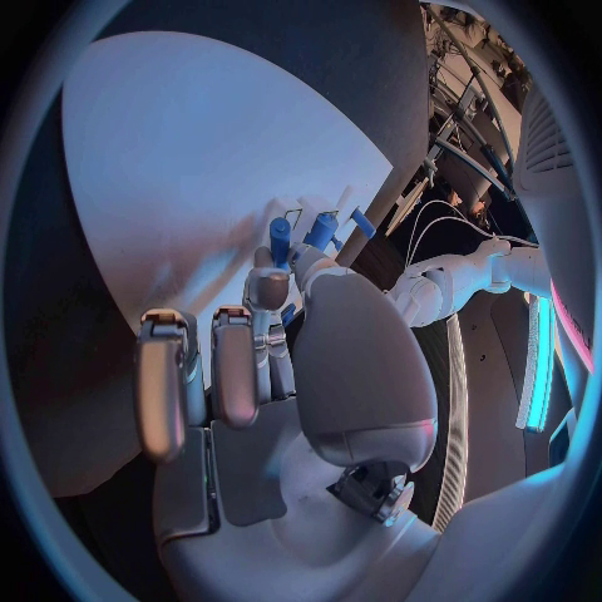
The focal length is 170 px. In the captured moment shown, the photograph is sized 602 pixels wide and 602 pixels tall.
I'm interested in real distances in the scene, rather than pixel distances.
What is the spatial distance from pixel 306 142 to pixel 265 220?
0.056 m

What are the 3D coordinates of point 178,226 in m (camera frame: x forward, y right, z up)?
(0.072, -0.061, 0.031)

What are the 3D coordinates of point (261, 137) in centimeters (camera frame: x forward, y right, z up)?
(7.4, -1.9, 7.1)

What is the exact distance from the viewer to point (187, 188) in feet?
0.210

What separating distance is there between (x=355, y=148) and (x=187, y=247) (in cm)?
16.9

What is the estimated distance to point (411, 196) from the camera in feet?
3.817

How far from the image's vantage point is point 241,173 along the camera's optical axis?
8.2 centimetres

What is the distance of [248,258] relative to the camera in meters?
0.142

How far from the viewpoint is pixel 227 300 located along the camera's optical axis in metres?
0.157

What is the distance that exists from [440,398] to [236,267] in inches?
82.83

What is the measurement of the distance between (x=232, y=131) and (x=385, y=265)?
216.9cm

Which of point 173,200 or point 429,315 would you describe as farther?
point 429,315

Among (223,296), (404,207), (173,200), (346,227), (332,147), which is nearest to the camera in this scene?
(173,200)

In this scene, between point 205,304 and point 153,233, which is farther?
point 205,304

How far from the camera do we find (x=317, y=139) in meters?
0.102

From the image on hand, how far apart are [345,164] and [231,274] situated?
5.61 inches

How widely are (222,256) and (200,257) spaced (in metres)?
0.019

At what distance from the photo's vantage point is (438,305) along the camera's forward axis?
27.2 cm

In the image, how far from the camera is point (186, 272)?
0.095 metres

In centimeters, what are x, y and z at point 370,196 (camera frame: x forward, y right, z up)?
(26.9, 13.5, 15.3)

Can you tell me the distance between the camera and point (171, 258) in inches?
3.15

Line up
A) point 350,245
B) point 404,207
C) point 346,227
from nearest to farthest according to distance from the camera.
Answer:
1. point 346,227
2. point 350,245
3. point 404,207

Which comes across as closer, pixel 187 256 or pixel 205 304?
pixel 187 256
